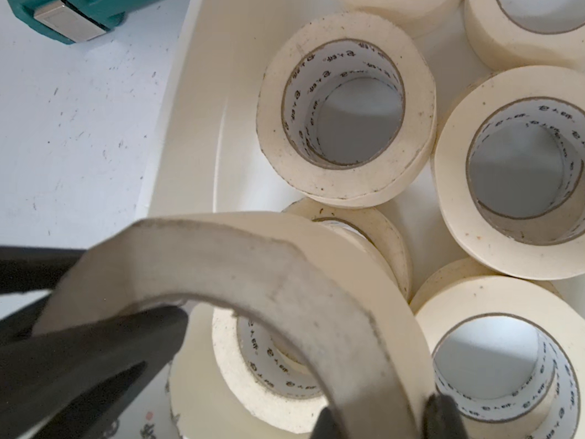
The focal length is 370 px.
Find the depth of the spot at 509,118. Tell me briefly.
21.2 cm or so.
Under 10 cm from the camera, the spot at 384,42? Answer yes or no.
No
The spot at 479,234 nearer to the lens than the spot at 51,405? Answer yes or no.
No
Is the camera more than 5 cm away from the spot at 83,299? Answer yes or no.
Yes
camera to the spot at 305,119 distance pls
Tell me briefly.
Around 27.7 cm.
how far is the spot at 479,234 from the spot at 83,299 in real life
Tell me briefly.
Somewhere around 17.9 cm.
